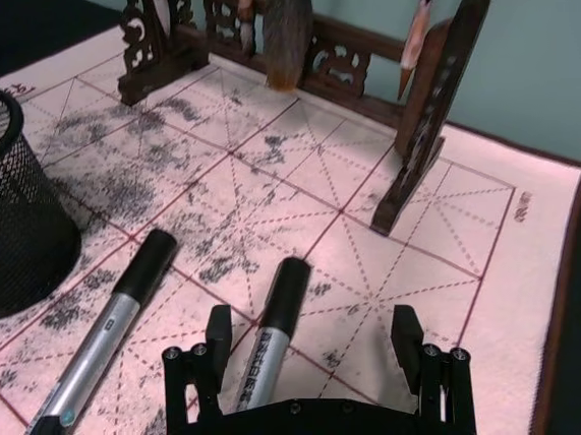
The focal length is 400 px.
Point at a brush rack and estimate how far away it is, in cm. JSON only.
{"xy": [342, 48], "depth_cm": 27.0}
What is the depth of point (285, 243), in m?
0.260
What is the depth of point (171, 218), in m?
0.270
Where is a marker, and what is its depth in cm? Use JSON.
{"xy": [59, 412], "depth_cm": 17.4}
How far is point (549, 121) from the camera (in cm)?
32.2
